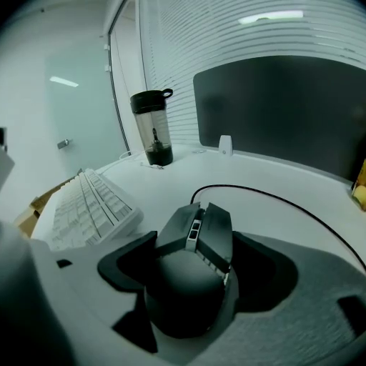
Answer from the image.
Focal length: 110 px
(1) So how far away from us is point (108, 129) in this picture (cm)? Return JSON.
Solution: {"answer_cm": 116.6}
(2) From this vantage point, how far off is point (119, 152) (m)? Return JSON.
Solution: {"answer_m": 1.351}
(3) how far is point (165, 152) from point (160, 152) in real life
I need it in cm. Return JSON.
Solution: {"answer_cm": 1.4}
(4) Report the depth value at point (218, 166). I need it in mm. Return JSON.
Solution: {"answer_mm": 253}
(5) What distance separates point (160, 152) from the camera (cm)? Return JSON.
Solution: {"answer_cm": 28.7}
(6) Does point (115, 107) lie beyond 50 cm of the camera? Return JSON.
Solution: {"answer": true}
